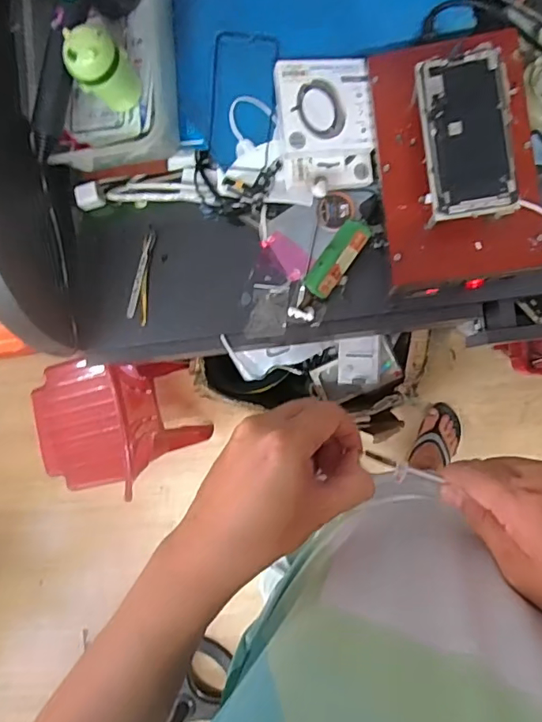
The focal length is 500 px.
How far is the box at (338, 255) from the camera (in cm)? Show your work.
Edge pixels: (362, 221), (312, 295)
True span across the view ~ 10.9 cm
Span in the image = sqrt((362 - 312)**2 + (295 - 221)**2) = 89 px
Distance from the camera = focal length * true span / span in the image = 500 * 10.9 / 89 = 61.2 cm
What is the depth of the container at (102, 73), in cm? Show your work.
Edge pixels: (64, 29), (131, 110)
True span across the view ~ 11.3 cm
Span in the image = sqrt((131 - 64)**2 + (110 - 29)**2) = 105 px
Distance from the camera = focal length * true span / span in the image = 500 * 11.3 / 105 = 53.8 cm
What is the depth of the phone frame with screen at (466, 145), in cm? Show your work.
Edge pixels: (458, 56), (478, 215)
True span across the view ~ 15.7 cm
Span in the image = sqrt((478 - 458)**2 + (215 - 56)**2) = 160 px
Distance from the camera = focal length * true span / span in the image = 500 * 15.7 / 160 = 49.1 cm
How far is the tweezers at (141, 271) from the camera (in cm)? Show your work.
Edge pixels: (151, 227), (140, 326)
True span across the view ~ 13.2 cm
Span in the image = sqrt((151 - 140)**2 + (326 - 227)**2) = 100 px
Distance from the camera = focal length * true span / span in the image = 500 * 13.2 / 100 = 66.0 cm
